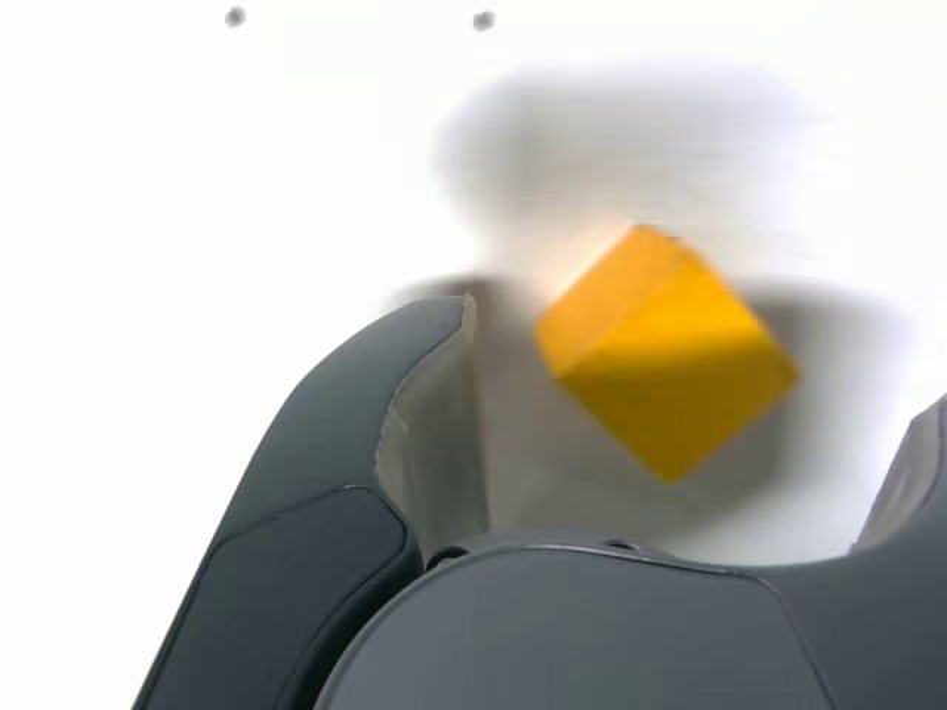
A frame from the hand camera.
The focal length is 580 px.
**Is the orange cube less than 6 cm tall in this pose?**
yes

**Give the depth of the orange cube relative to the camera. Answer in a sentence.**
The distance between the lens and the orange cube is 12 cm.

